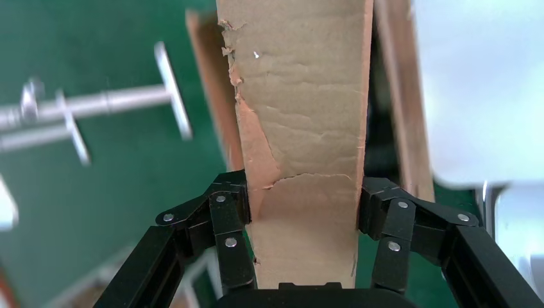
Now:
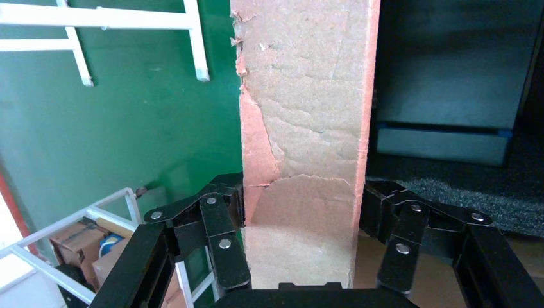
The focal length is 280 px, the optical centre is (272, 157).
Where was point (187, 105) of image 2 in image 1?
[173, 163]
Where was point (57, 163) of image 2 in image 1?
[53, 247]
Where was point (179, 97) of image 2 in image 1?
[166, 157]
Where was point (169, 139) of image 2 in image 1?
[161, 197]
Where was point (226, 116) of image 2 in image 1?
[208, 165]
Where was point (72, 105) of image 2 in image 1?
[66, 186]
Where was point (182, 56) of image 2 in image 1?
[163, 124]
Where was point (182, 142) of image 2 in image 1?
[174, 197]
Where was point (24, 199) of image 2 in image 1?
[16, 297]
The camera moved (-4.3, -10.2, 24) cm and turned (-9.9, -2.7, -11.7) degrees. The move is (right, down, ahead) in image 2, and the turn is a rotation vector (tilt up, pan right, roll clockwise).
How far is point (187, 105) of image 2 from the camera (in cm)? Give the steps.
In image 1: (173, 163)
Lens distortion: small
With the camera's turn undone = (173, 163) rotated by (9.9, 2.7, 11.7) degrees = (192, 96)
Disparity in y = 96 - 105 = -9 px, too small to triangulate
Depth by eye: about 154.5 cm
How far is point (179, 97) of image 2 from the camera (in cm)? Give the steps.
In image 1: (166, 157)
Lens distortion: small
With the camera's turn undone = (166, 157) rotated by (9.9, 2.7, 11.7) degrees = (186, 88)
Disparity in y = 88 - 97 = -9 px, too small to triangulate
Depth by eye: about 154.5 cm
